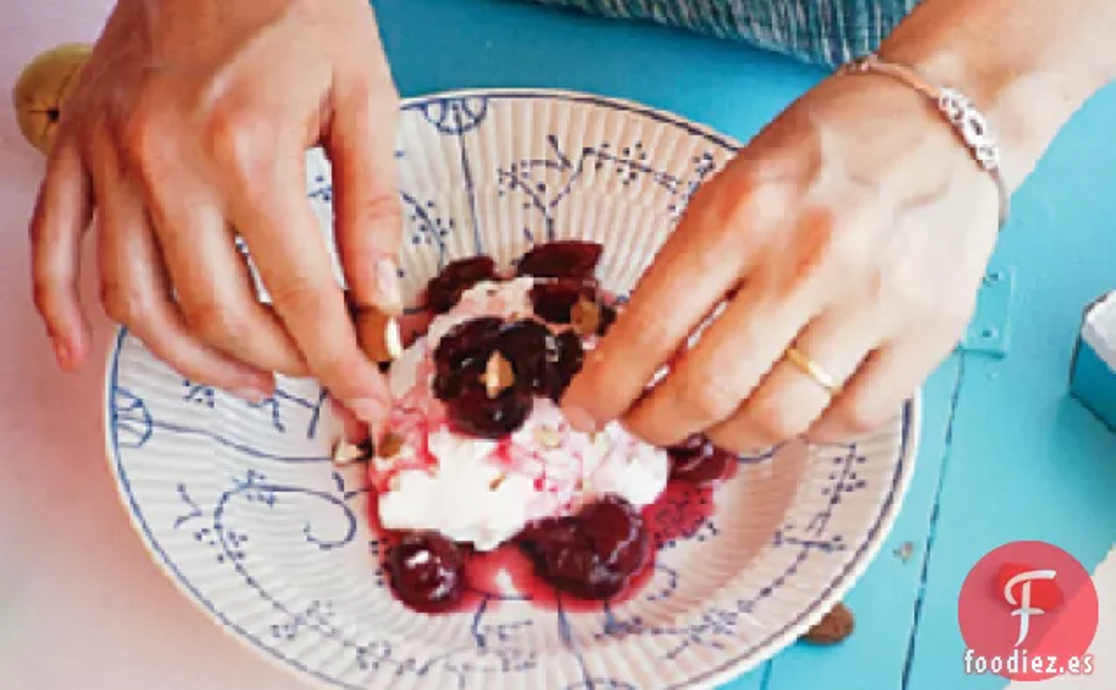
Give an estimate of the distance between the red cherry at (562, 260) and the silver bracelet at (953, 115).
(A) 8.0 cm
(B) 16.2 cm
B
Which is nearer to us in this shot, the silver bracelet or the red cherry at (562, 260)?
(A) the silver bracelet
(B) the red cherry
A
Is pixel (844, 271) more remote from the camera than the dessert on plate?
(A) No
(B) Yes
A
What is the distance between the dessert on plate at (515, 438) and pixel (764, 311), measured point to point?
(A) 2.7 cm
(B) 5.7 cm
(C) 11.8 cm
C
